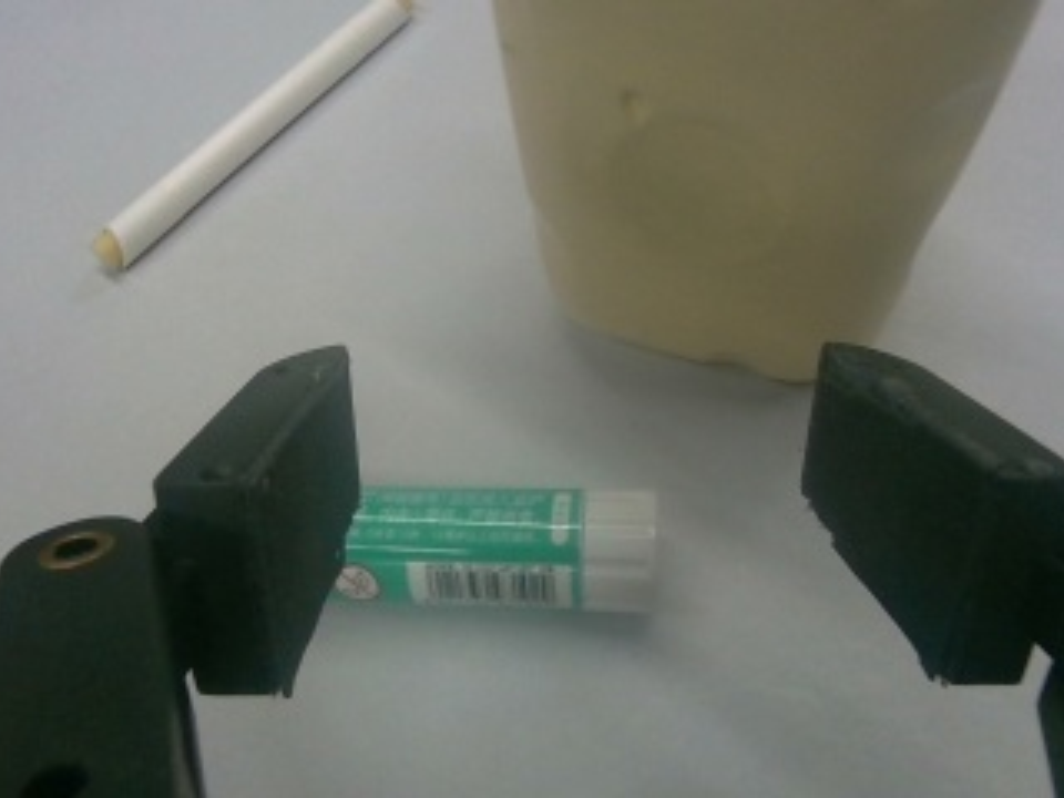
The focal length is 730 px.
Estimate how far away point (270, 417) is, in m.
0.081
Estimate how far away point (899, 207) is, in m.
0.119
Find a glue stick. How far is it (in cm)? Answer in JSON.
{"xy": [450, 546], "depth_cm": 14.2}
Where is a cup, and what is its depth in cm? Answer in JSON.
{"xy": [749, 131], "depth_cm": 11.2}
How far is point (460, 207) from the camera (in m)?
0.221
